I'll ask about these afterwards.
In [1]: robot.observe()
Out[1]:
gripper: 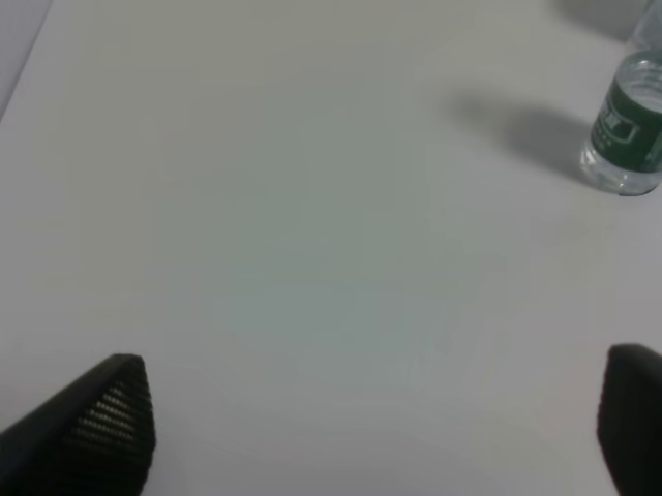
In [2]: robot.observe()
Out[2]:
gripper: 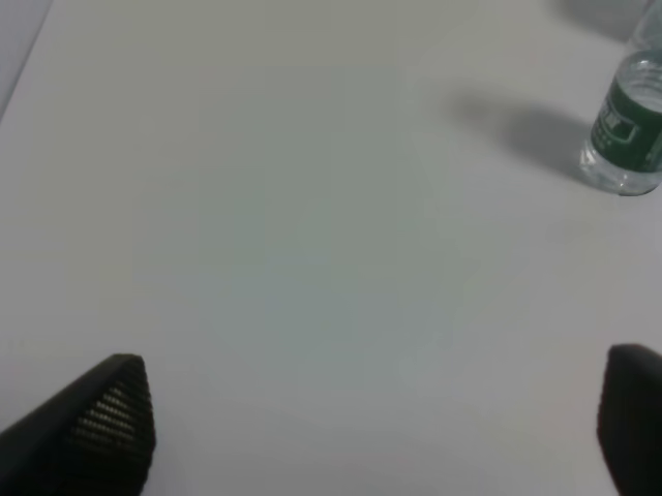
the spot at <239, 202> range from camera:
44.2 cm
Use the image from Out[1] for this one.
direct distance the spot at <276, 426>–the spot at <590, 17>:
45.9 cm
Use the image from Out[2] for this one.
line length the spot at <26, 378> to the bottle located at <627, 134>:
39.0 cm
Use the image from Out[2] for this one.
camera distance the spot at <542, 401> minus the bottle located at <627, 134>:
-5.3 cm
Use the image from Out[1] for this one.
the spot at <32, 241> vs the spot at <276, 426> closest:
the spot at <276, 426>
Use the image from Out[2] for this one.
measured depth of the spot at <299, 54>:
54.2 cm
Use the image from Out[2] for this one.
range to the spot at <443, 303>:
38.7 cm
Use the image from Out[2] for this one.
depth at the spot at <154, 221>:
43.4 cm
